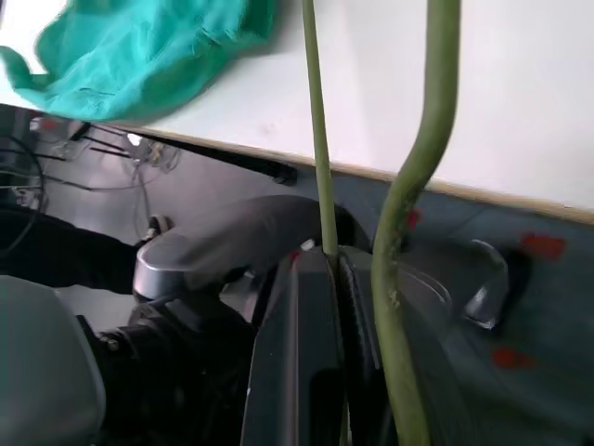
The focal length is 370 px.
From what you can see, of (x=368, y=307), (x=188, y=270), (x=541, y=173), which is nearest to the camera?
(x=368, y=307)

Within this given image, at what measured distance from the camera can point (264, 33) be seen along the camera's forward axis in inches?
7.29

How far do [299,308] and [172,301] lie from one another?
11.14 inches

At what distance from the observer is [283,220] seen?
0.50 meters

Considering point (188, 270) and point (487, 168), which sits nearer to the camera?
point (487, 168)

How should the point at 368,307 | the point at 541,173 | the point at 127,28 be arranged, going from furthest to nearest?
1. the point at 127,28
2. the point at 541,173
3. the point at 368,307

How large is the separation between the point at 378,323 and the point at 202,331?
252 mm

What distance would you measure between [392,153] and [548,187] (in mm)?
53

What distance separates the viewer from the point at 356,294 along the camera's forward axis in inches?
2.73

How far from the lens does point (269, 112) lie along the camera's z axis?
18.6 cm

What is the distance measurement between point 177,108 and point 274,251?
0.914ft

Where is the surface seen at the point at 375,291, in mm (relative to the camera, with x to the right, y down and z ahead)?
(14, 11, 63)

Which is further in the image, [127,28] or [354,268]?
[127,28]

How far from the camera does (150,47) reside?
0.755ft

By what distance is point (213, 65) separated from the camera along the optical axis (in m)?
0.21

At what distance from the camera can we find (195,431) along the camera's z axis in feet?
0.86

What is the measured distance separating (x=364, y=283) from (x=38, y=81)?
38.6cm

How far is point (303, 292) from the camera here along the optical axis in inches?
2.74

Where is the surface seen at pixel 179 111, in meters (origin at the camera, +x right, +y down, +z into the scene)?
(-0.072, -0.073, 0.232)

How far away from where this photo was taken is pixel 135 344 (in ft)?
0.85

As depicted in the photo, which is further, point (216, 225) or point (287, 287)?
point (216, 225)

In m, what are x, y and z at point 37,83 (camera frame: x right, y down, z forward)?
(-0.232, -0.131, 0.331)
